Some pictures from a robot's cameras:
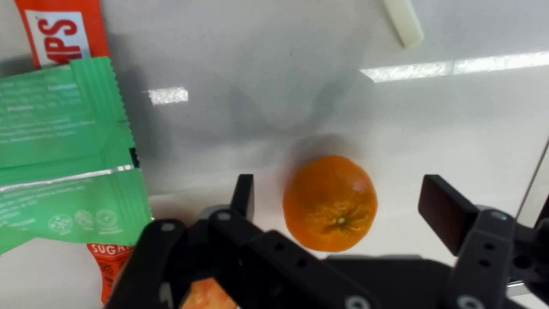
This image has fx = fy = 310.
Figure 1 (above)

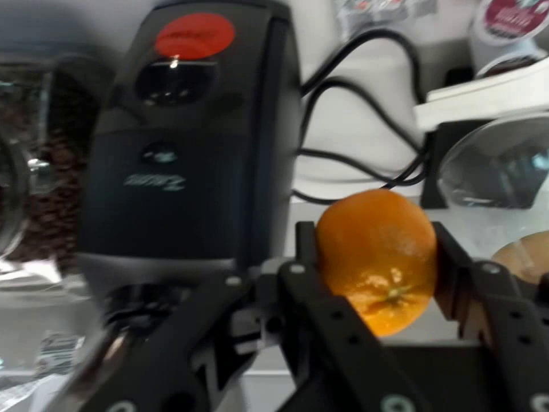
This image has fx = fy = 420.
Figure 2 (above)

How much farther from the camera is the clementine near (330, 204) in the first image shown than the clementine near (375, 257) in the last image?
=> 2.5 cm
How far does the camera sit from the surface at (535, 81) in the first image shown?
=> 18.4 cm
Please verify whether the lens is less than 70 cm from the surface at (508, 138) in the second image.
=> yep
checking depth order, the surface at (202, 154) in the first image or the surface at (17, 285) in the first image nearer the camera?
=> the surface at (202, 154) in the first image
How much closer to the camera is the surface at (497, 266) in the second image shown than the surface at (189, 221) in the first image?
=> 7.3 cm
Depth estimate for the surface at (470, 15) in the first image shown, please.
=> 16.0 cm
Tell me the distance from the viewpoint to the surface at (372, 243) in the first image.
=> 23.3 cm
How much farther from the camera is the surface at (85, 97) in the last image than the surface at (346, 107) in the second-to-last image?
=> 15.6 cm
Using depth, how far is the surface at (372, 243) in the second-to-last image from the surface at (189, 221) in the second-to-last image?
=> 13.2 cm
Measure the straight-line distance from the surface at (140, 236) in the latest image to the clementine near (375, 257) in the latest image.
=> 13.4 cm
